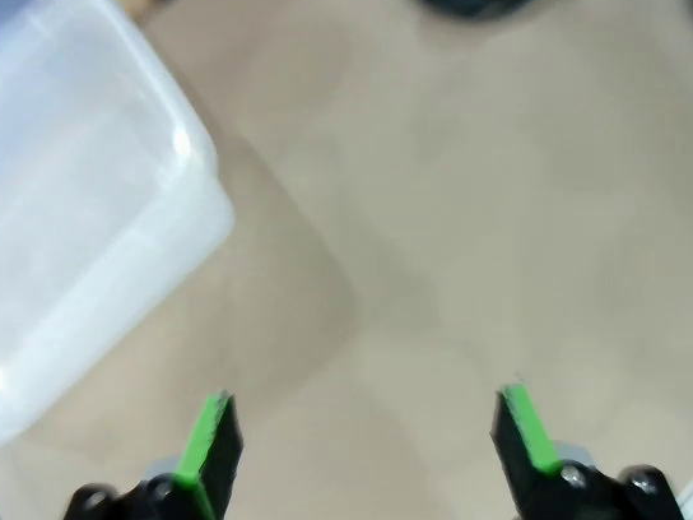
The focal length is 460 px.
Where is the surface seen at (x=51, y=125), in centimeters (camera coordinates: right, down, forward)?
(-23.9, -11.1, 31.1)

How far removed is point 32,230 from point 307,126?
245 millimetres

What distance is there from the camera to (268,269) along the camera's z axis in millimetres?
307

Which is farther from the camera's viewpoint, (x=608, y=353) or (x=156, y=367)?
(x=156, y=367)

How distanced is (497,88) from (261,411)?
0.923 feet

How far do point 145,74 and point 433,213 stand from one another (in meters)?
0.20

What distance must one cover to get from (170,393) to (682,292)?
1.237ft

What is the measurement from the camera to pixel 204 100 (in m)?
0.34

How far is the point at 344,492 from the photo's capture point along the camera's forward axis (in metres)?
0.28

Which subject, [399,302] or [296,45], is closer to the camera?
[399,302]

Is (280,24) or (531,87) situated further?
(280,24)

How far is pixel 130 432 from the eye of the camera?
0.976 ft

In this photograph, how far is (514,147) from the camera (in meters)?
0.30

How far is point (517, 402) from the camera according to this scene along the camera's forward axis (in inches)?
4.71

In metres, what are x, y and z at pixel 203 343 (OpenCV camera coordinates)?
(-0.099, 0.056, 0.303)

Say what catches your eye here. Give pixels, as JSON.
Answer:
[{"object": "clear plastic box", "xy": [64, 226]}]

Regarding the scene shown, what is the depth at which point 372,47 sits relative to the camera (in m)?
0.33

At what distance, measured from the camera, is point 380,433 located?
0.925ft
